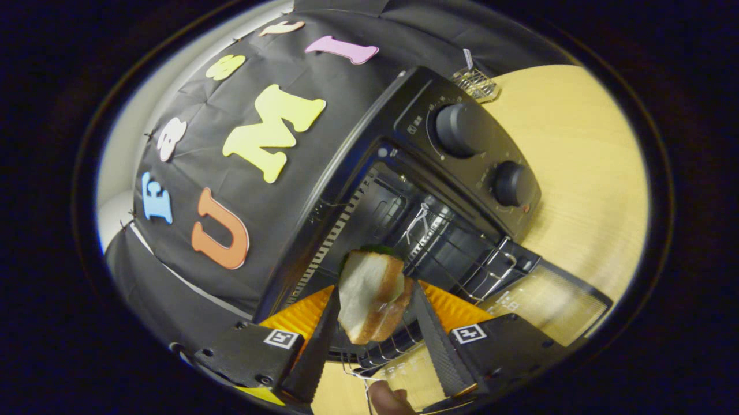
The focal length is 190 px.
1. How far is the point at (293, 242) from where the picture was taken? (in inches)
3.7 in.
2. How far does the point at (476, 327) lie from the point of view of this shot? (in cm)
6.2 cm.
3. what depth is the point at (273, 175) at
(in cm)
54.2 cm.
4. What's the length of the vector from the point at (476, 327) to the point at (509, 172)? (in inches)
4.3 in.
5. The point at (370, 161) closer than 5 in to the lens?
Yes.
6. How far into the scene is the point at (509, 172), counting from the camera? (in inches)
4.0 in.
